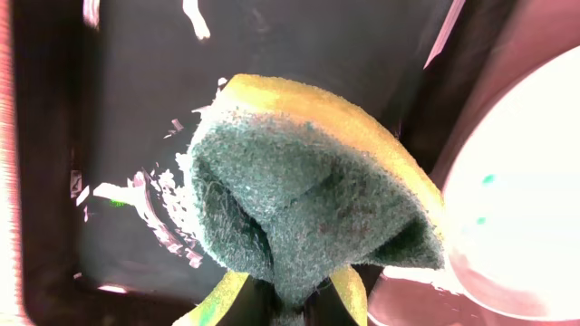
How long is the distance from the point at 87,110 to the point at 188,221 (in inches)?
3.40

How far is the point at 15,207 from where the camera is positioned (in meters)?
0.135

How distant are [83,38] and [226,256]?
14.3cm

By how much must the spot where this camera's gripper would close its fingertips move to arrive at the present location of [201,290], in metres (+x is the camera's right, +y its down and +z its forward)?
(-0.064, 0.057, 0.116)

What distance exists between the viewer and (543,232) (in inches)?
8.17

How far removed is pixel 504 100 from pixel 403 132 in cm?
6.3

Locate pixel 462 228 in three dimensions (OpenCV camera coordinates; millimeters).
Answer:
(120, 45, 203)

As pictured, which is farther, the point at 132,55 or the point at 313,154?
the point at 132,55

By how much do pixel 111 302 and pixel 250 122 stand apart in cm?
20.3

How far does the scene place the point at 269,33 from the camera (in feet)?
0.504

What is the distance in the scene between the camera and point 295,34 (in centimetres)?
15.4

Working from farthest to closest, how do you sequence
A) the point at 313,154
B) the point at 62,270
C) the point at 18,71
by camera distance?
the point at 62,270, the point at 18,71, the point at 313,154

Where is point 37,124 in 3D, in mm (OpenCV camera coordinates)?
(-116, -18, 134)

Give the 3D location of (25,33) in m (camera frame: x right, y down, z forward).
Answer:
(-0.106, -0.052, 0.117)

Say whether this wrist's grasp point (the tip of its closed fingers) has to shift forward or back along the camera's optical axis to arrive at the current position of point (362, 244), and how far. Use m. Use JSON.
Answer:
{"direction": "back", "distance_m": 0.022}

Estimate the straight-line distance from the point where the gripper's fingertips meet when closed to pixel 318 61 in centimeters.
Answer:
11.2

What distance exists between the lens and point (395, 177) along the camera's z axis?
0.220 ft

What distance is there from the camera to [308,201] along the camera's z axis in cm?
7.3

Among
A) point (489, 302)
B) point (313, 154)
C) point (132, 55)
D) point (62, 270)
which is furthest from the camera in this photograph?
point (489, 302)

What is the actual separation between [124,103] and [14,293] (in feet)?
0.373

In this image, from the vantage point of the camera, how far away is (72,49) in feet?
0.466

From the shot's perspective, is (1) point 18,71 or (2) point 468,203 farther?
(2) point 468,203

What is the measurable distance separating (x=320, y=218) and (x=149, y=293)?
19.2 cm

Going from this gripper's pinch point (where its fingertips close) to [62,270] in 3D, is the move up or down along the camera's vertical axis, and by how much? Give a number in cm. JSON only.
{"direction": "down", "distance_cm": 3.2}

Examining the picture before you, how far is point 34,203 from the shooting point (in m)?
0.145

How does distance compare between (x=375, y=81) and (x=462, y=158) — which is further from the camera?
(x=462, y=158)

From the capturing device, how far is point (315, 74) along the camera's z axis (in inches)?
6.38
